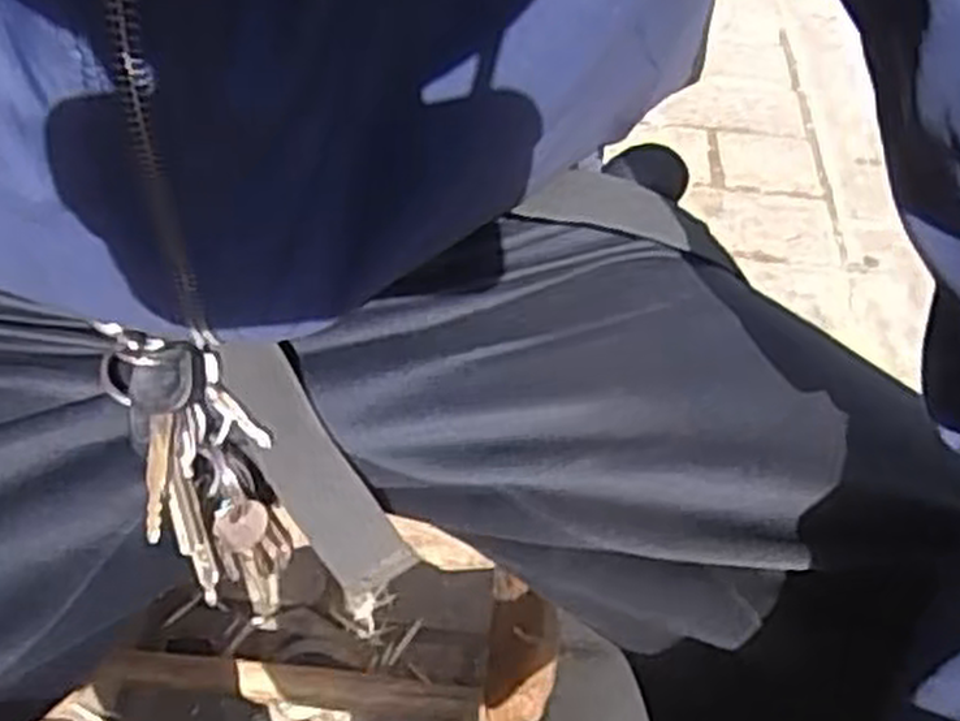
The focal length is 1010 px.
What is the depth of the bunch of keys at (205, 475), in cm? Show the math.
Edge pixels: (178, 341), (263, 629)
True size ≈ 12.0 cm
Apparent size = √((263 − 178)² + (629 − 341)²) = 300 px
Depth = focal length × true size ÷ apparent size = 1010 × 12.0 ÷ 300 = 40.4 cm
